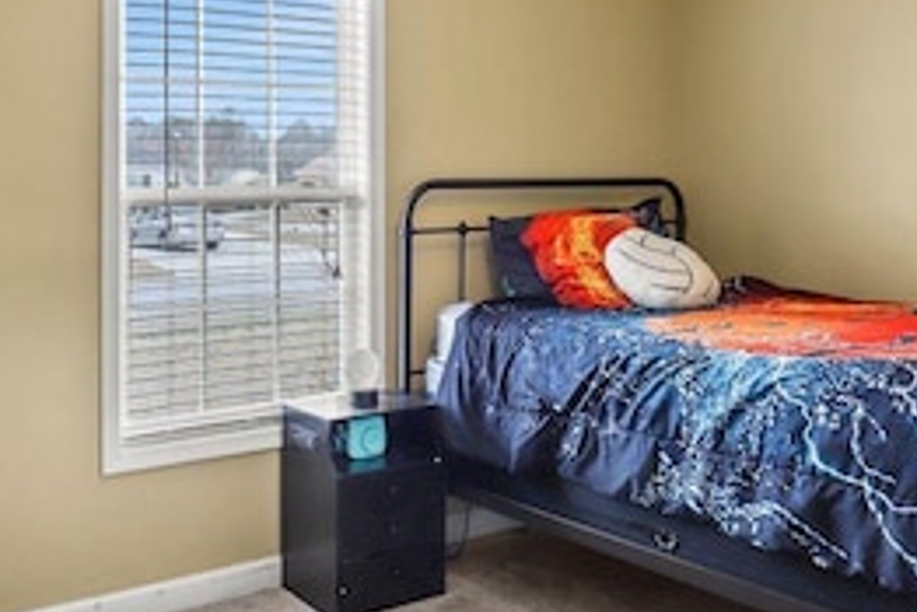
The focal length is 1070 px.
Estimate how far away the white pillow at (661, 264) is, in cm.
357.0
